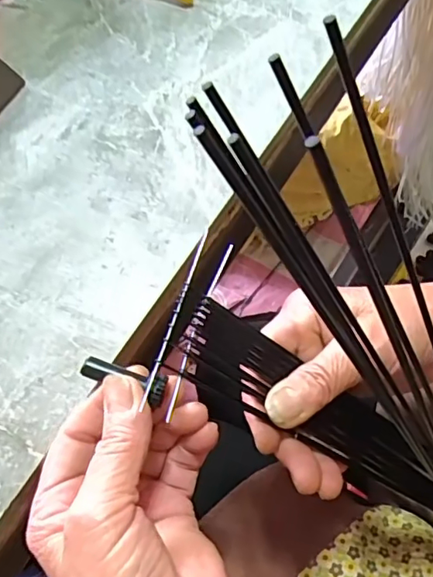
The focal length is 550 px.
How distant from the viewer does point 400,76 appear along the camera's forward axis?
0.925 meters

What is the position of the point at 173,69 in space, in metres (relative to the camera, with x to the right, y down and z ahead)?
(-0.028, -0.152, 0.414)

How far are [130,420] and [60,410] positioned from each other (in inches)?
2.78

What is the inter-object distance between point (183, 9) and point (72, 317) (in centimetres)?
26.1

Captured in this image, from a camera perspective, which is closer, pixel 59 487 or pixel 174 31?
pixel 59 487

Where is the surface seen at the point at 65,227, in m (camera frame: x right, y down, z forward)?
(-0.090, -0.035, 0.356)

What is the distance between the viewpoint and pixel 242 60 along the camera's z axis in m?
0.412

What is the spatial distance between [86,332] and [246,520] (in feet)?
0.652

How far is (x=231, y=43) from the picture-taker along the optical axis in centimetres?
42.2

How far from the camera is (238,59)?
0.413 m

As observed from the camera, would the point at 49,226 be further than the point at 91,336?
Yes

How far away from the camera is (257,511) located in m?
0.410

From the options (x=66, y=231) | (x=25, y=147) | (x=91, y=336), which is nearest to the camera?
(x=91, y=336)

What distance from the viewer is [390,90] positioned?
0.955 m

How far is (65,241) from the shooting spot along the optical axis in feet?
1.149

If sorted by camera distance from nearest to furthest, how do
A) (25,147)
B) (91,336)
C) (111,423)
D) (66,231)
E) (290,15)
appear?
(111,423) → (91,336) → (66,231) → (25,147) → (290,15)

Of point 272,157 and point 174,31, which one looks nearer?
point 272,157

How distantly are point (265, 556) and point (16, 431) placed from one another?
21.0 cm

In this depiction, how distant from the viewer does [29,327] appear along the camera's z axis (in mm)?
325

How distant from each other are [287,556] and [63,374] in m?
0.221

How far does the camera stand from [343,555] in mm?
383

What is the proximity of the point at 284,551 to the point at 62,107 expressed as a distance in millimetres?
353

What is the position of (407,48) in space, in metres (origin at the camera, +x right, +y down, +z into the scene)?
(0.300, -0.372, 0.882)
